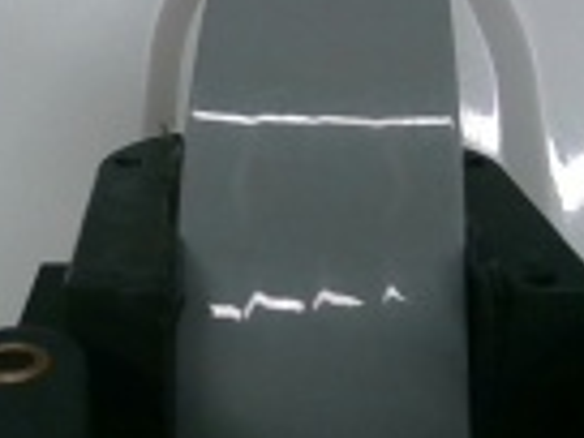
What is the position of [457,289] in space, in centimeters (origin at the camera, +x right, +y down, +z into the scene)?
(1.4, 0.6, 8.1)

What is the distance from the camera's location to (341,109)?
86 mm

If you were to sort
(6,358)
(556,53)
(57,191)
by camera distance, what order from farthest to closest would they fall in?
(556,53) > (57,191) > (6,358)

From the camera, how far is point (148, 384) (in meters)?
0.074

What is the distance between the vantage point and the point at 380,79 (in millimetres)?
88

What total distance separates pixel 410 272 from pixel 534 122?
0.285 ft

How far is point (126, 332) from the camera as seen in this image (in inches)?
2.89

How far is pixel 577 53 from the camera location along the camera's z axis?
0.546ft

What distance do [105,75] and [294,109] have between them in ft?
0.251

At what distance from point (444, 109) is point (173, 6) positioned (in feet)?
0.281

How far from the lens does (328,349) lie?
7.9cm

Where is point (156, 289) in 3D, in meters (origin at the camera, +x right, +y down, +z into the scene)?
(-0.011, 0.005, 0.073)

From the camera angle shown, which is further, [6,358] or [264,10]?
[264,10]

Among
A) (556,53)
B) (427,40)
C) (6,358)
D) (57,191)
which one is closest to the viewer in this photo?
(6,358)

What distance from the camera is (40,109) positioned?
0.148 m

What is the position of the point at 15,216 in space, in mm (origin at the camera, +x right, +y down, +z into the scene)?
(-41, 0, 137)

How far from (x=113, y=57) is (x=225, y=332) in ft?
0.294

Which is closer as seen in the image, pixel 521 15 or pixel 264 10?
pixel 264 10

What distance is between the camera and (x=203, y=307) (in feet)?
0.259

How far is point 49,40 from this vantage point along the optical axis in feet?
0.510
